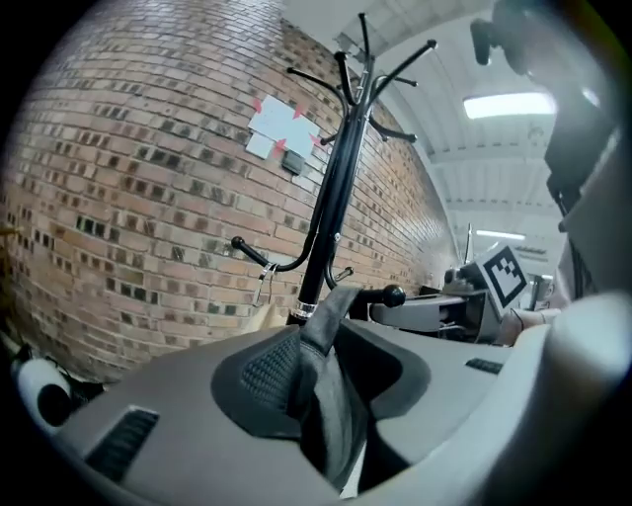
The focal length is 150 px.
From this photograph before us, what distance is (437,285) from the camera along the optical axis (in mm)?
2342

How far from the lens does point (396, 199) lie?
1.06 metres

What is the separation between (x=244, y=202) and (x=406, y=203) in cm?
126.9

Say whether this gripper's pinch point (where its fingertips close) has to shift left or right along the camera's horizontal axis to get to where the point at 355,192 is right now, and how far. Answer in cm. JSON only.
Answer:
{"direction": "right", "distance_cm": 20.5}

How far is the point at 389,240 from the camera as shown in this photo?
3.498ft

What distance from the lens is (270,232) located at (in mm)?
568

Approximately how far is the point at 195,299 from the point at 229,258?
204mm

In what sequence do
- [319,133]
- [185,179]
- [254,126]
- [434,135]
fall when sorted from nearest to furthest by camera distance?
[185,179], [254,126], [319,133], [434,135]

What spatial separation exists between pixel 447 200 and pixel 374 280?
2486 millimetres

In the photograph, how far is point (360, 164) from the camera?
79.1cm

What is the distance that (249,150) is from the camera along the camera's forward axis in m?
0.46

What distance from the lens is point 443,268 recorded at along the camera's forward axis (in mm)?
2507

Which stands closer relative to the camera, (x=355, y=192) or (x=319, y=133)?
(x=319, y=133)

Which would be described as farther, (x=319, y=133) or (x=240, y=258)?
(x=319, y=133)

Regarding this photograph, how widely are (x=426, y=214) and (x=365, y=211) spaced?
3.878 feet

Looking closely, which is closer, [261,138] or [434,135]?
[261,138]

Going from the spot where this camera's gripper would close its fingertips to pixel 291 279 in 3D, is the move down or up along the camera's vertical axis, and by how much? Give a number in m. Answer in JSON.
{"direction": "down", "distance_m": 0.068}

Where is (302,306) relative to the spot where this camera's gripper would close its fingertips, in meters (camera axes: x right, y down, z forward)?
(-0.031, 0.033, 0.116)

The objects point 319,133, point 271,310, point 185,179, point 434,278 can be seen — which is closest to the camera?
point 271,310

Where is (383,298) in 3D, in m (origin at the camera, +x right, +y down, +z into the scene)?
(0.058, 0.041, 0.121)

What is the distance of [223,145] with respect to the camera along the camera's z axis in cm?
40.9

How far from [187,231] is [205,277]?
0.17m

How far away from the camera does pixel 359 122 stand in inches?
9.12

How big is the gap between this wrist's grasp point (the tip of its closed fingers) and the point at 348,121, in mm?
341

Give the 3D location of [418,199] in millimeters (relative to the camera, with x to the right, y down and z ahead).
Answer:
(1039, -545, 1315)

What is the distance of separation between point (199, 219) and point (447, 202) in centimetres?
335.2

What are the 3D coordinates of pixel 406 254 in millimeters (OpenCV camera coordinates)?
(844, 23, 1287)
